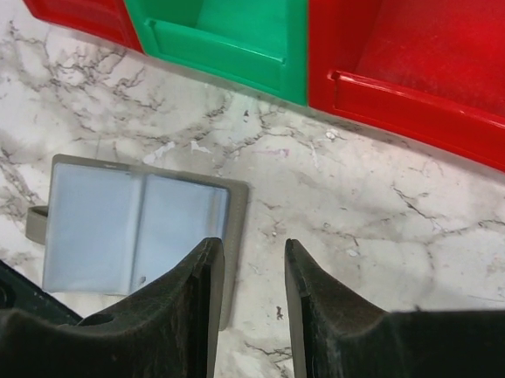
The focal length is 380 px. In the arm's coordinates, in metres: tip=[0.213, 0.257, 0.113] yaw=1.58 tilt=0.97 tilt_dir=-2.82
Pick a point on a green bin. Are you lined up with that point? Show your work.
Green bin: pixel (203, 37)
Where the gripper would land, going straight down: (321, 233)
Gap right in the image ≈ -0.054 m
Gap up in the image ≈ 0.114 m
Image right, in the arm's axes = (cos(yaw), sin(yaw)) = (cos(1.58), sin(1.58)) = (-0.009, 1.000)
Image up, in the arm's axes = (-sin(yaw), cos(yaw)) = (-1.000, -0.009)
Move = gap right · image right + gap up · image up = -0.054 · (-0.009, 1.000) + 0.114 · (-1.000, -0.009) = (-0.114, -0.055) m
Target = tip + move = (0.213, 0.257) + (-0.114, -0.055) = (0.099, 0.202) m
Distance to move = √((-0.114)² + (-0.055)²) = 0.127 m
Lined up (within 0.02 m)? 0.127 ≥ 0.02, so no
